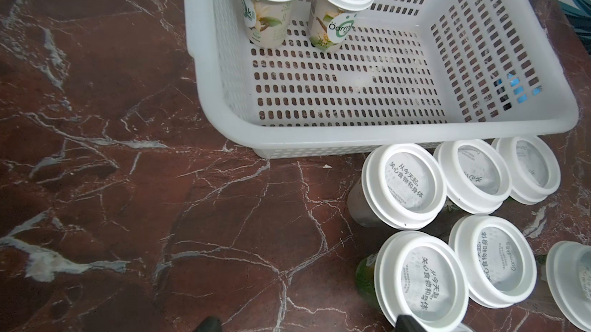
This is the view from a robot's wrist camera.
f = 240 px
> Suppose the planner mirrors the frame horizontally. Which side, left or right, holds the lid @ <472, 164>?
left
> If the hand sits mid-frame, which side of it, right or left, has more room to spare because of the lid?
left
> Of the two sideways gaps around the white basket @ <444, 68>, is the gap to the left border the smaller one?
no
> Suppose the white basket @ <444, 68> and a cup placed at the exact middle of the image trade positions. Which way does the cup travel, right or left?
right
